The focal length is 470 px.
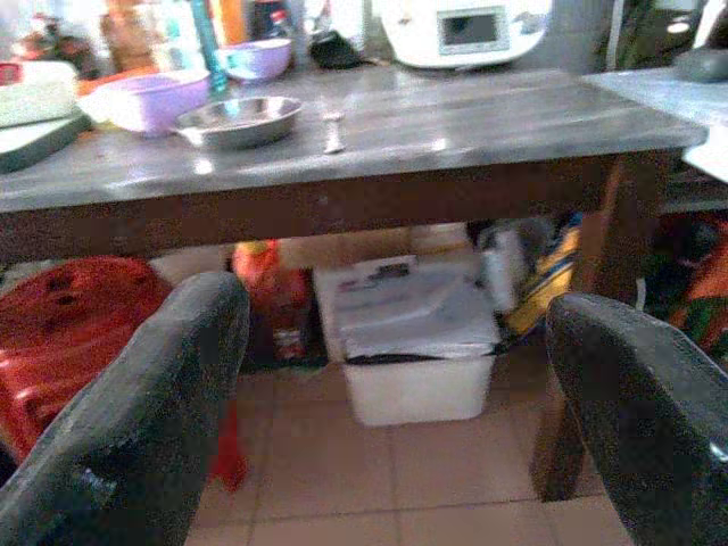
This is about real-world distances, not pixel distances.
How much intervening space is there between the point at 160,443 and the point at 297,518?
3.066ft

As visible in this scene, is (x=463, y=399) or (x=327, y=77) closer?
(x=327, y=77)

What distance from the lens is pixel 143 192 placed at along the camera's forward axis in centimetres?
45.4

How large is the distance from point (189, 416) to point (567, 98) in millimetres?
630

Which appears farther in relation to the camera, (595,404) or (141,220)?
(141,220)

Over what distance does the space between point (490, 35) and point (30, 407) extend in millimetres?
925

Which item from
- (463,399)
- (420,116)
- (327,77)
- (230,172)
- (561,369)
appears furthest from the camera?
(463,399)

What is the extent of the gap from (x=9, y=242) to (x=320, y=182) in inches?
13.58

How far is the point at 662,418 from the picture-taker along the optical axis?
6.4cm

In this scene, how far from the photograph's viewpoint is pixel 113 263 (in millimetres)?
859

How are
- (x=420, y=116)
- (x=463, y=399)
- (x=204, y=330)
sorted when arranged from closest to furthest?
(x=204, y=330), (x=420, y=116), (x=463, y=399)

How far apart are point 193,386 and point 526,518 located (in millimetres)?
933

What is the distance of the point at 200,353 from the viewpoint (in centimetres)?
7.4

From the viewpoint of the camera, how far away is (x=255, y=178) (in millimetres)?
447

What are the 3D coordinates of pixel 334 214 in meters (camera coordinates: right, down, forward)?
(-0.035, -0.063, 0.499)

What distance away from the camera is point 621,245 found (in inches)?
20.85

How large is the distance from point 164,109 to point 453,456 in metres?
0.817

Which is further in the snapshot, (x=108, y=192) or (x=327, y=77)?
(x=327, y=77)

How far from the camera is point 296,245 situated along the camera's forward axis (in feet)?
3.355

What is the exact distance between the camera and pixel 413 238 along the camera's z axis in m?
1.058

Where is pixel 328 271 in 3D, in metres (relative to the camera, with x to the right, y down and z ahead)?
(-0.088, -0.003, 1.049)

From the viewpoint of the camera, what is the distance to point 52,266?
34.26 inches

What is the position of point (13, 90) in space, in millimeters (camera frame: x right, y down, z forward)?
(-469, -241, 605)
